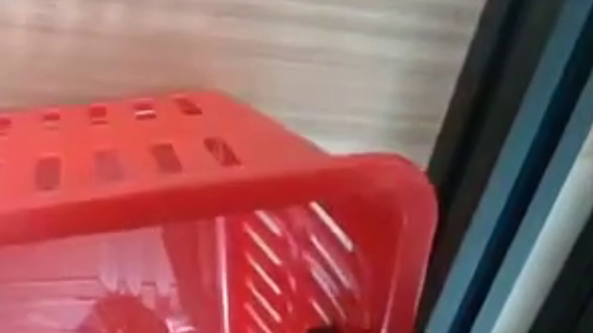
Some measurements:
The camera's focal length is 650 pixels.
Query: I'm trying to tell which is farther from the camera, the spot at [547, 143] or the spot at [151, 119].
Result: the spot at [547, 143]
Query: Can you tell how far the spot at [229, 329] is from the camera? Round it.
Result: 15 cm
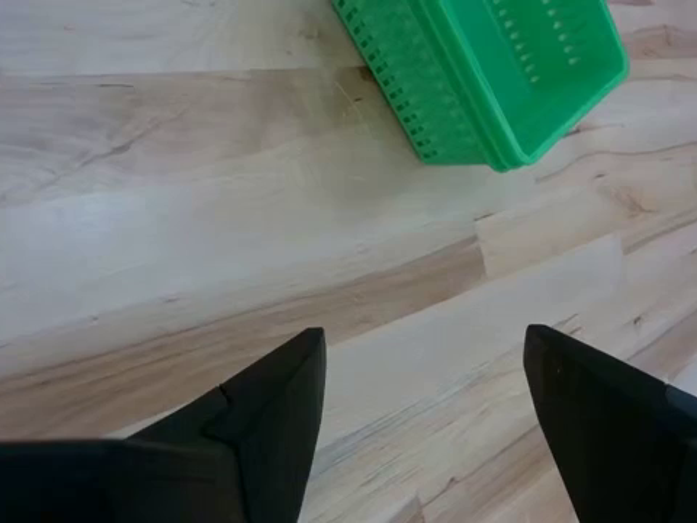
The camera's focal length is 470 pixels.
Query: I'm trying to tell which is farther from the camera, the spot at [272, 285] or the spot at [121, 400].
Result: the spot at [272, 285]
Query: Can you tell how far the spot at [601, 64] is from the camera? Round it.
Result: 25 cm
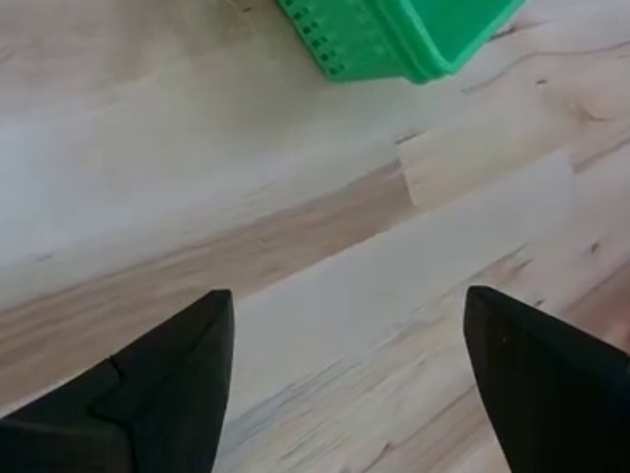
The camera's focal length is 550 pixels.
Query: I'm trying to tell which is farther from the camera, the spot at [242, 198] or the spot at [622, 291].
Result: the spot at [622, 291]
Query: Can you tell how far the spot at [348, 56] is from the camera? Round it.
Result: 23 cm
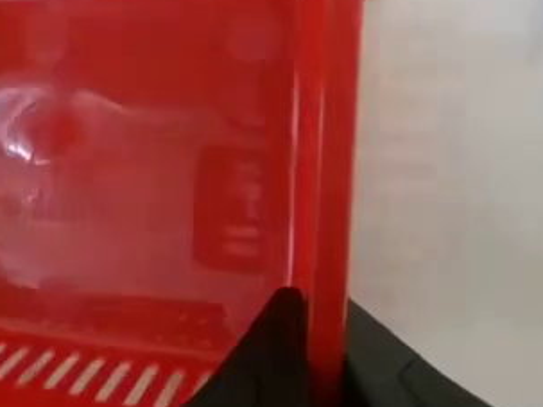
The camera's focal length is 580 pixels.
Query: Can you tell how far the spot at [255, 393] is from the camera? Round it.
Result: 7 cm
